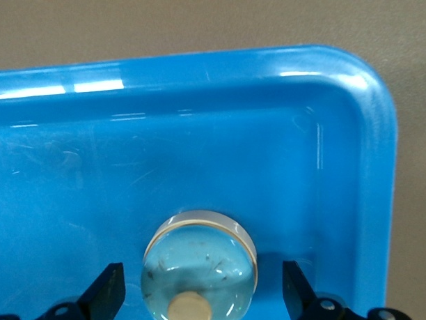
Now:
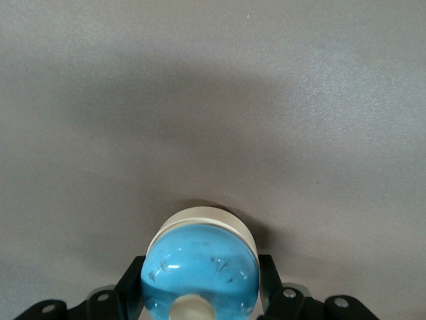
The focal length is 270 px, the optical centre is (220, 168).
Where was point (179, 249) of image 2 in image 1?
moved
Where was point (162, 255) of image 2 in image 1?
moved
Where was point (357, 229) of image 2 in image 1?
out of view
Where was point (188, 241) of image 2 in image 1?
moved
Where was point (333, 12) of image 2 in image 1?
out of view
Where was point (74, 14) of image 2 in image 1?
out of view
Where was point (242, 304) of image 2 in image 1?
moved
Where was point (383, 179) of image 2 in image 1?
out of view
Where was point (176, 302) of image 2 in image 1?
moved
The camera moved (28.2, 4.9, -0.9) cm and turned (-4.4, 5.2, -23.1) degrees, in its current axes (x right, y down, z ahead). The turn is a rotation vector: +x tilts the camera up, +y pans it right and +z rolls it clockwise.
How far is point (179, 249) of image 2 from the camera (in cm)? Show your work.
In image 1: it moved, so can't triangulate
Estimated depth ≈ 12.0 cm
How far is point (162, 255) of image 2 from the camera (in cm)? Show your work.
In image 1: it moved, so can't triangulate
Estimated depth ≈ 12.1 cm
